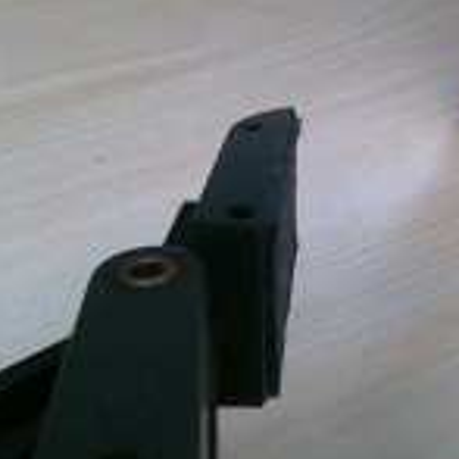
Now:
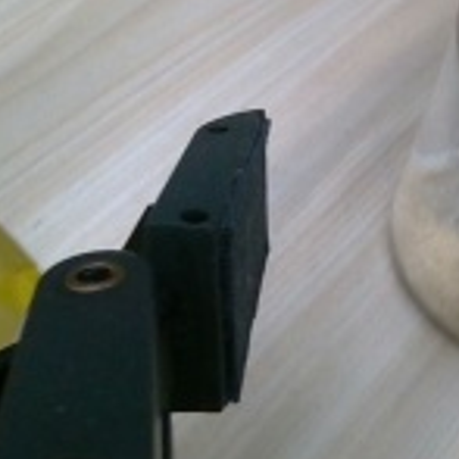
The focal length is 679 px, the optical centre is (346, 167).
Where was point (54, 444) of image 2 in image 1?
on the gripper
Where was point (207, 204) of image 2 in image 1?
on the gripper
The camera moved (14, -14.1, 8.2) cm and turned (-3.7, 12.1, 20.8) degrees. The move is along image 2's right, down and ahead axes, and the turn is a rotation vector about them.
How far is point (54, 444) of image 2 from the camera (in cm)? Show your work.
Match in image 1: it moves with the camera, so can't triangulate
Depth ≈ 5.2 cm
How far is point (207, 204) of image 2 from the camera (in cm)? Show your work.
Match in image 1: it moves with the camera, so can't triangulate
Depth ≈ 8.1 cm
